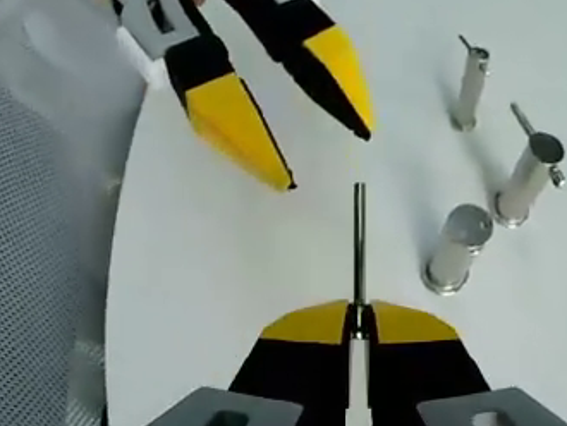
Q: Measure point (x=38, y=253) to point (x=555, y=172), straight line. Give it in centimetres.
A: roughly 33.0 centimetres
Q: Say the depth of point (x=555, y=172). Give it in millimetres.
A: roughly 132 millimetres
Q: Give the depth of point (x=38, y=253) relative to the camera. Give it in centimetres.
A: roughly 23.2 centimetres
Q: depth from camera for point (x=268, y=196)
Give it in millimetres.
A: roughly 235 millimetres
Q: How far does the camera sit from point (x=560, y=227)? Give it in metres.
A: roughly 0.178 metres
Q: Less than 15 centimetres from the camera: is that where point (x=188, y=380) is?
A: no
